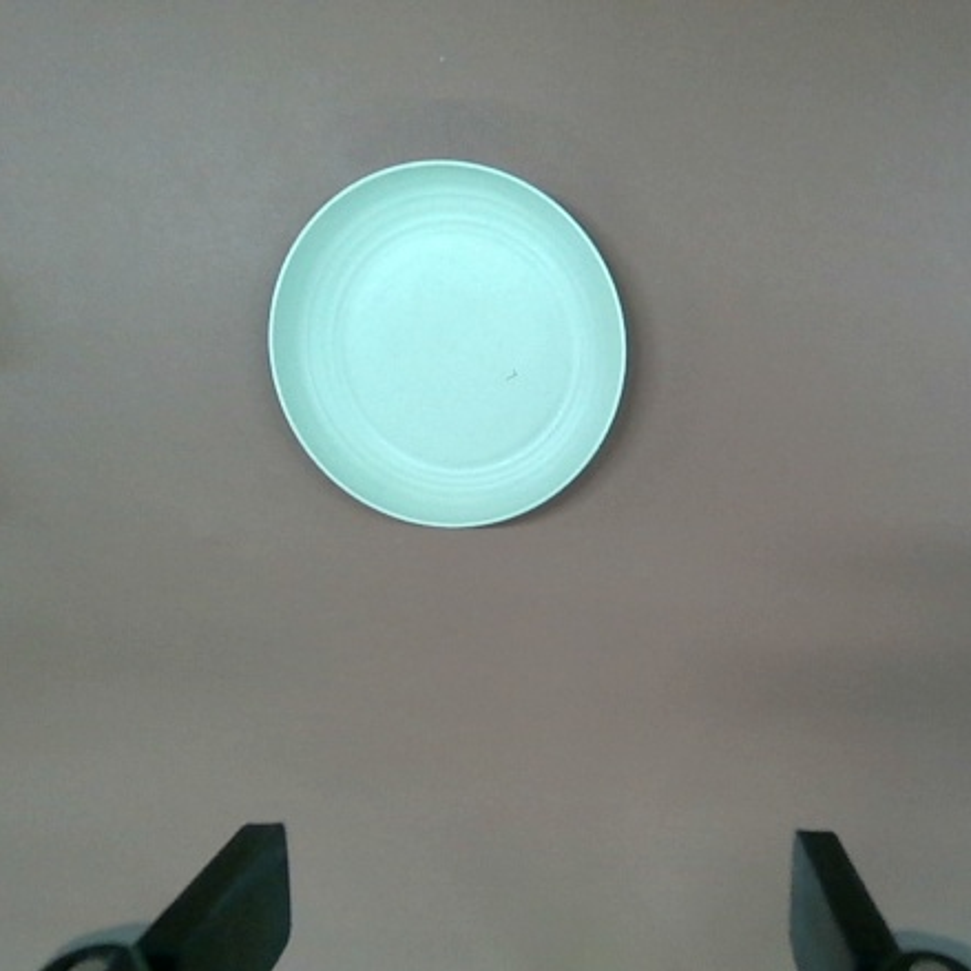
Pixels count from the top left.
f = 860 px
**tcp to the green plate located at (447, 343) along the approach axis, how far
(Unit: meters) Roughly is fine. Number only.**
0.41

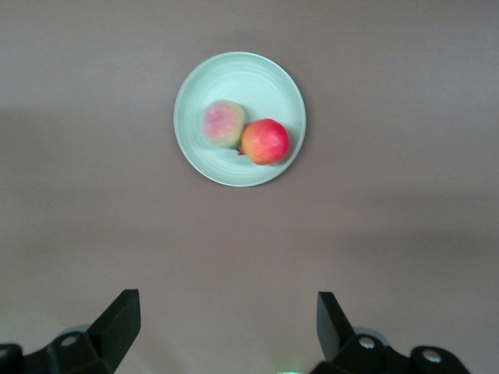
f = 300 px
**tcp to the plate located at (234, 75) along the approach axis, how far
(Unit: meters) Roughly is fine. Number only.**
0.39

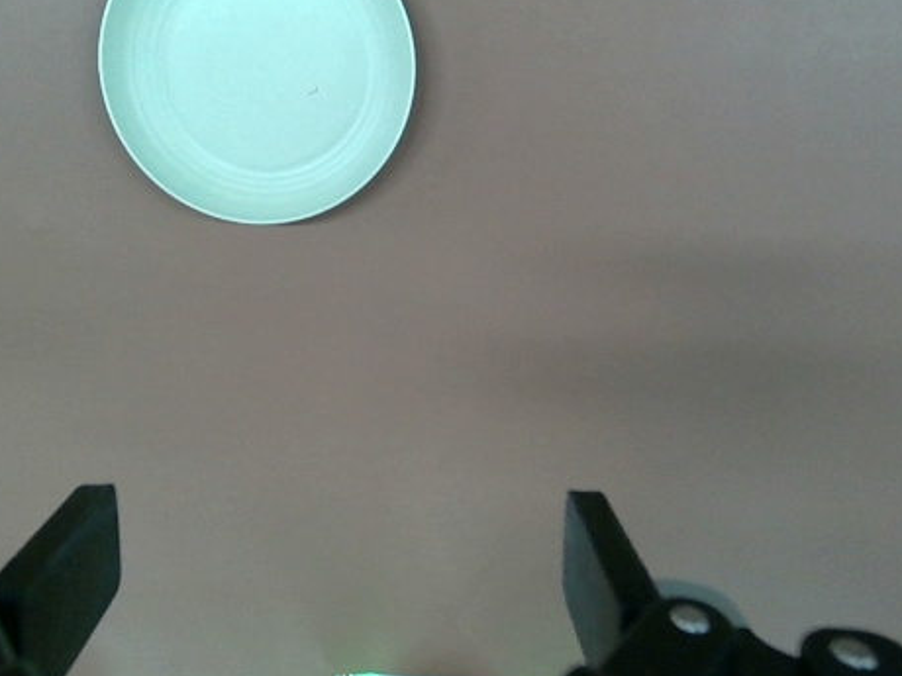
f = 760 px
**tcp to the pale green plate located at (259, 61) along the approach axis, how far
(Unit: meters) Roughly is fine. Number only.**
0.41

